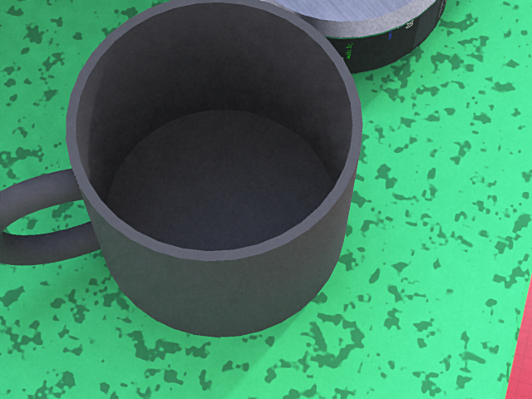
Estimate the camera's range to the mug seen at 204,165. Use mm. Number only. 426
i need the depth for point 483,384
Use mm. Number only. 400
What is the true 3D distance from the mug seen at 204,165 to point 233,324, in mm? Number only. 63
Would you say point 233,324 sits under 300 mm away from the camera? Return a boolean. false
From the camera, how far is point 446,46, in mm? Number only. 449
